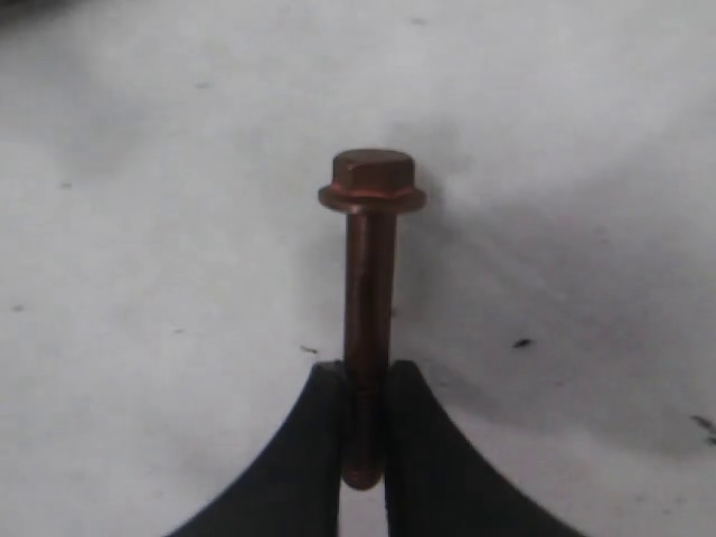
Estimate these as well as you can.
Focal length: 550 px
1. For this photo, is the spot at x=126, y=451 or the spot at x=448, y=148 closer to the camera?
the spot at x=448, y=148
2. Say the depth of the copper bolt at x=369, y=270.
roughly 4.2 in
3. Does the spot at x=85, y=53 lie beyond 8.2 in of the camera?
no
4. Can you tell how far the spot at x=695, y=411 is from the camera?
roughly 4.8 in
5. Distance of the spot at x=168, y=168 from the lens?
roughly 5.0 in
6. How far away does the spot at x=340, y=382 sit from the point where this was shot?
roughly 4.3 in
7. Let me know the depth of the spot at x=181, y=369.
roughly 5.7 in
